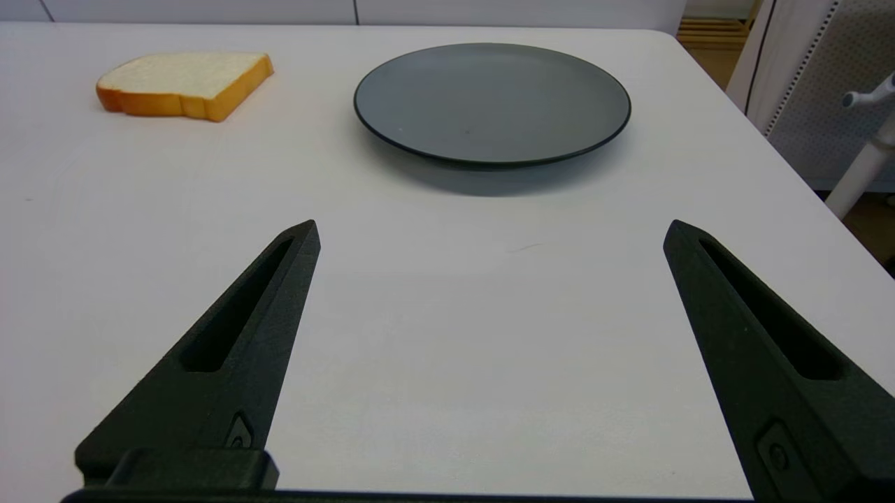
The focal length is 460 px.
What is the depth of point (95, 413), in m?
0.230
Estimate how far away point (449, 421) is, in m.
0.224
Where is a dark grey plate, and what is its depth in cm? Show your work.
Position in the image: (491, 102)
Edge pixels: (355, 92), (629, 117)
Apparent span = sqrt((629 - 355)**2 + (117 - 92)**2) = 275 px
Physical span ~ 23.9 cm
Depth = focal length * physical span / apparent span = 460 * 23.9 / 275 = 40.0 cm
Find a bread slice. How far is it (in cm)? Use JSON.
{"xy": [185, 84], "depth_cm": 44.0}
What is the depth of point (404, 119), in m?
0.397
